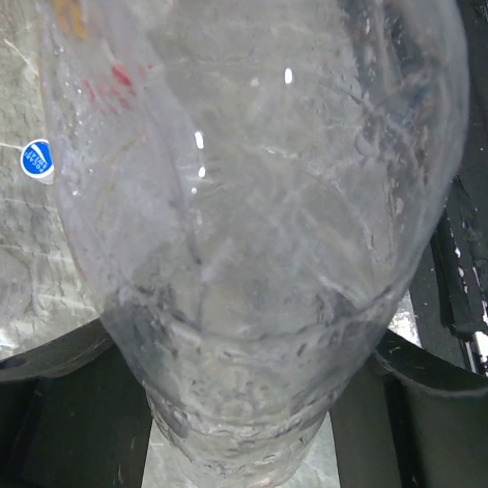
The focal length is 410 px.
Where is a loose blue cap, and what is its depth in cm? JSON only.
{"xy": [36, 159], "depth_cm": 28.8}
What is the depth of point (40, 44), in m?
0.306
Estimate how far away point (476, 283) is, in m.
0.263
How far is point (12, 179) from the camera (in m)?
0.305
